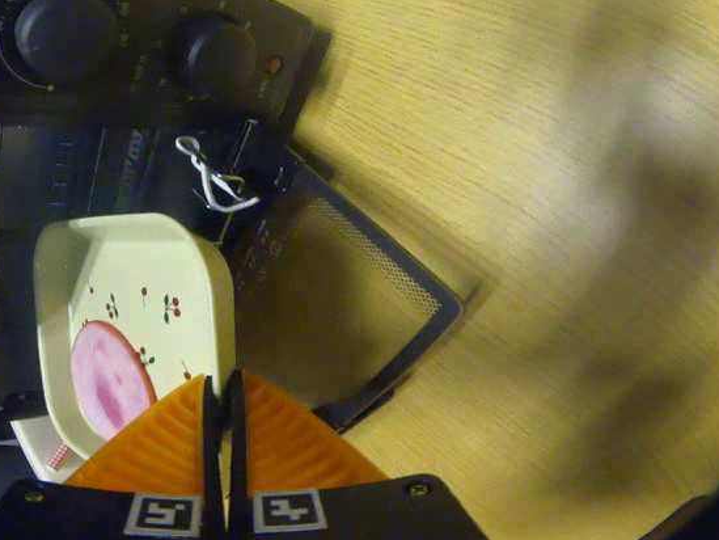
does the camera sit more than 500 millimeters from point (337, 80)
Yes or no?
no
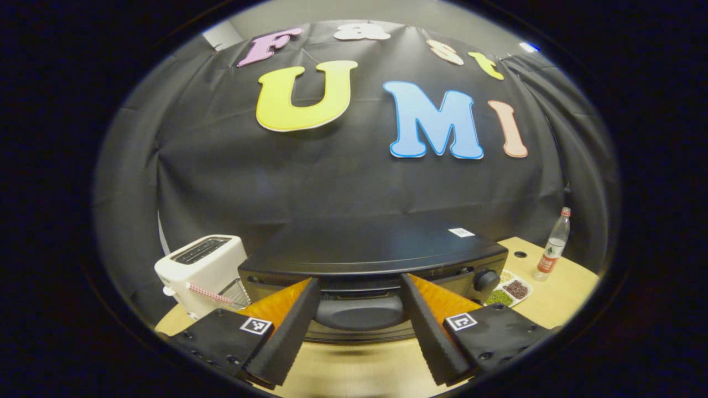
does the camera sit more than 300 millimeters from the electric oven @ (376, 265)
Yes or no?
no
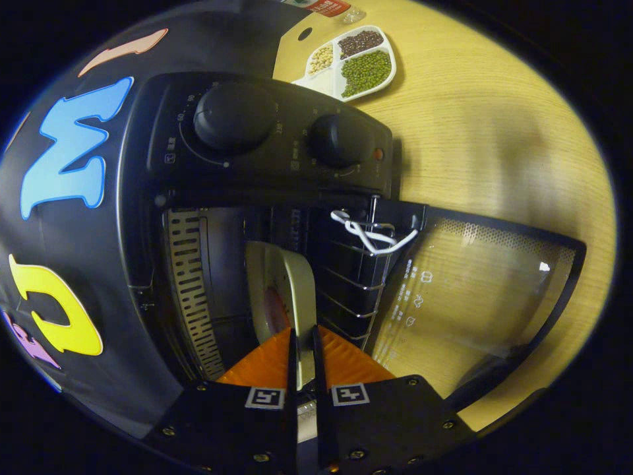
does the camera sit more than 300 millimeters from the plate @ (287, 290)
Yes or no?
no
